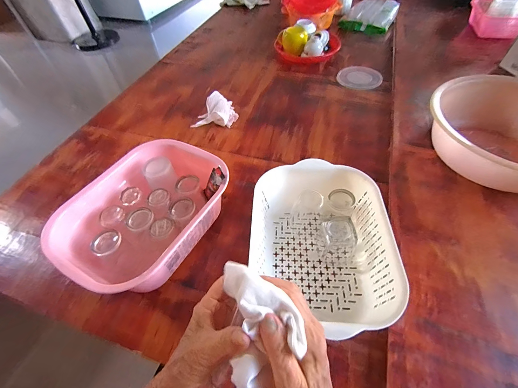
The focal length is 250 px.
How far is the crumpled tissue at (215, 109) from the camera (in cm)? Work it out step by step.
Opposite edges: (190, 126), (238, 115)
Actual size ≈ 14.8 cm
Size in the image = √((238 − 190)² + (126 − 115)²) = 49 px
Depth = focal length × actual size ÷ size in the image = 250 × 14.8 ÷ 49 = 75.5 cm
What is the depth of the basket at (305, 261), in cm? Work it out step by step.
Opposite edges: (330, 163), (330, 340)
Actual size ≈ 31.2 cm
Size in the image = 340 − 163 = 177 px
Depth = focal length × actual size ÷ size in the image = 250 × 31.2 ÷ 177 = 44.1 cm
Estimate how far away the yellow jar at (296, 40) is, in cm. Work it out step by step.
Opposite edges: (296, 24), (296, 56)
Actual size ≈ 12.2 cm
Size in the image = 56 − 24 = 32 px
Depth = focal length × actual size ÷ size in the image = 250 × 12.2 ÷ 32 = 95.3 cm
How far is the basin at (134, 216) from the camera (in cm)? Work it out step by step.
Opposite edges: (75, 283), (207, 151)
Actual size ≈ 36.5 cm
Size in the image = √((207 − 75)² + (283 − 151)²) = 187 px
Depth = focal length × actual size ÷ size in the image = 250 × 36.5 ÷ 187 = 48.8 cm
